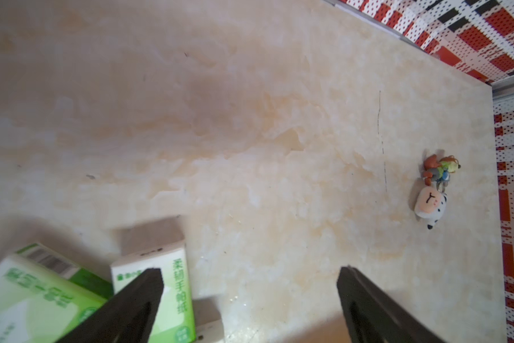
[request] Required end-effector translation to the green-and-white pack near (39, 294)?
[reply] left 13.4cm, down 3.5cm, forward 1.4cm
